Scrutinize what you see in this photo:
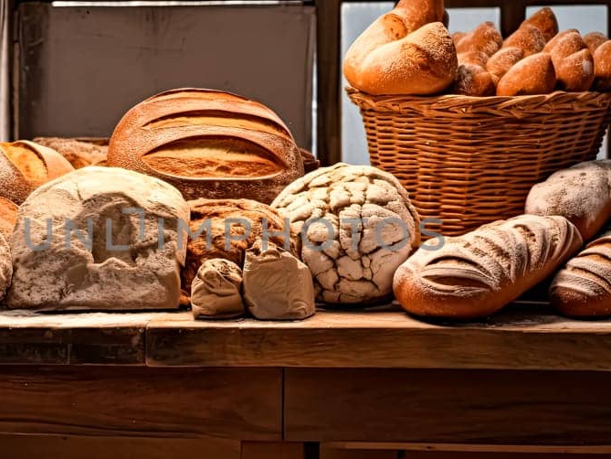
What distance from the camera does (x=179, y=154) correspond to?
223cm

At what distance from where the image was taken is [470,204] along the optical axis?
91.1 inches

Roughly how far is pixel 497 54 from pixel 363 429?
94cm

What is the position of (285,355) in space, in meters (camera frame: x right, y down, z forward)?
(-0.03, 0.21, 1.78)

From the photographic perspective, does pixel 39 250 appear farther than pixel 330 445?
No

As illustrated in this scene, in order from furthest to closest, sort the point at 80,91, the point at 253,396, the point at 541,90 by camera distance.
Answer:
the point at 80,91 → the point at 541,90 → the point at 253,396

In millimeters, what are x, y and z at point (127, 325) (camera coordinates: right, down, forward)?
(-299, 160, 1792)

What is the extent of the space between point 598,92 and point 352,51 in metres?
0.52

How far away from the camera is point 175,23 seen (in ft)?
9.46

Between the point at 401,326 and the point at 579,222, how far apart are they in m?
0.50

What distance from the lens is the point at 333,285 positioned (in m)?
1.99

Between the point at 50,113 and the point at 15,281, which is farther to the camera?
the point at 50,113

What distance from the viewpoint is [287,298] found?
73.5 inches

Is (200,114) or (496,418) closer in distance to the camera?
(496,418)

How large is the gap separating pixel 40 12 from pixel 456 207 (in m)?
1.32

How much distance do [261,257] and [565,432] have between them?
590mm

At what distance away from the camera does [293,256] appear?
6.21 feet

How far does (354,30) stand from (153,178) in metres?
1.06

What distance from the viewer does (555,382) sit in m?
1.84

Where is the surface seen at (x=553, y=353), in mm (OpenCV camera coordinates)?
(400, 201, 1780)

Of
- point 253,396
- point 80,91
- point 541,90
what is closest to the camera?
point 253,396

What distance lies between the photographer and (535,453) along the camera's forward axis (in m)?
2.40

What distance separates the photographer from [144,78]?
289 cm
